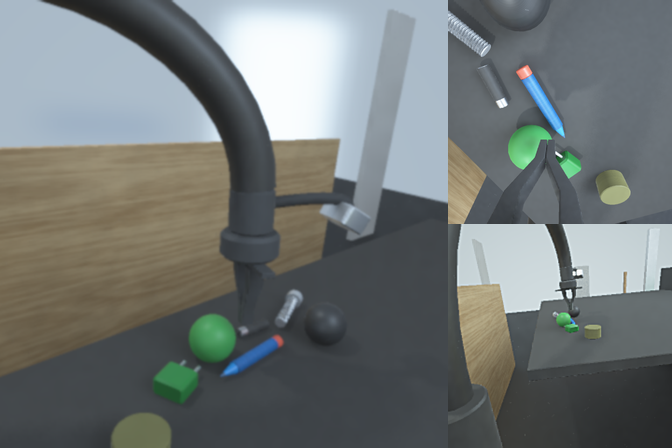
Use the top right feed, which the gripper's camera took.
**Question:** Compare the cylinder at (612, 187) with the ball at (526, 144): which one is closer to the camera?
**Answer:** the ball

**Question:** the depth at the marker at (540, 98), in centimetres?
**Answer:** 17.7 centimetres

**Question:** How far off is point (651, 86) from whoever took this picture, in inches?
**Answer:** 7.5 inches

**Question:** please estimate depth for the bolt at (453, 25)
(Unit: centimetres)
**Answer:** 13.6 centimetres

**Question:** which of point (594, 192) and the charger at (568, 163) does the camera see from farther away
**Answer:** point (594, 192)

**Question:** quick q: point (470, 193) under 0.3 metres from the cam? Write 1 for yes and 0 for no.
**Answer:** 0

